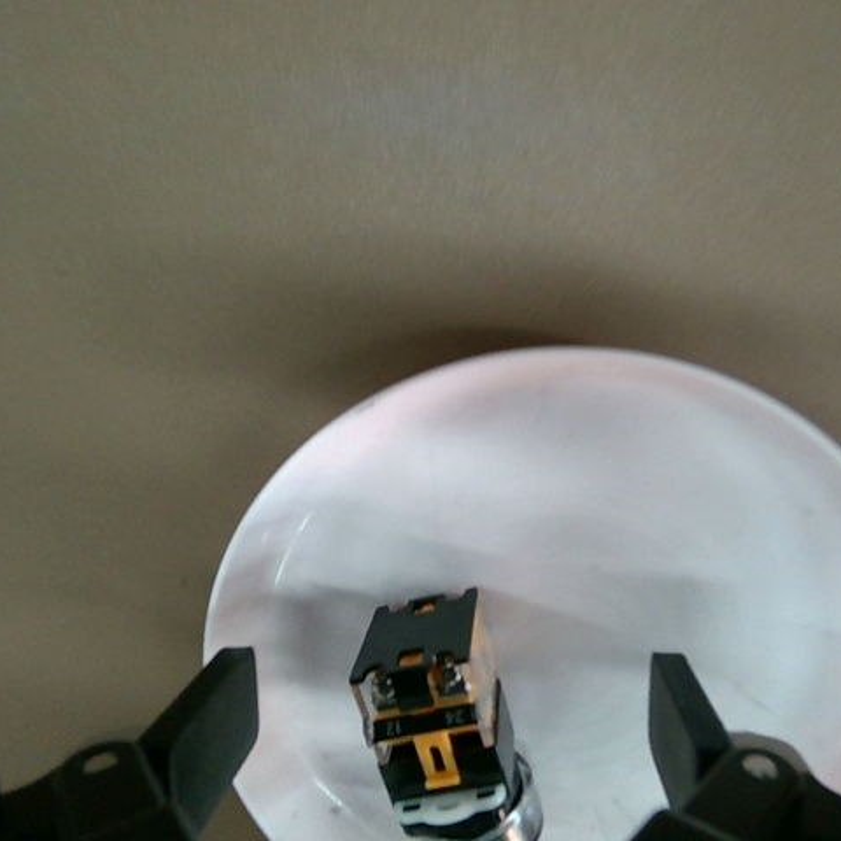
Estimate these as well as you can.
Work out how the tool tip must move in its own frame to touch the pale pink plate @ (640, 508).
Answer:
Should be 4.6 cm right, 3.6 cm up and 1.6 cm forward.
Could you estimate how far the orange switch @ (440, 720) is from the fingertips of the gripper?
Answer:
Around 1.2 cm to the orange switch @ (440, 720).
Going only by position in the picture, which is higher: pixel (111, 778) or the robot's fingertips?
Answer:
The robot's fingertips are higher in the picture.
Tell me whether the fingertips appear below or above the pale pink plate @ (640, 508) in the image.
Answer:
In the image, the fingertips are below the pale pink plate @ (640, 508).
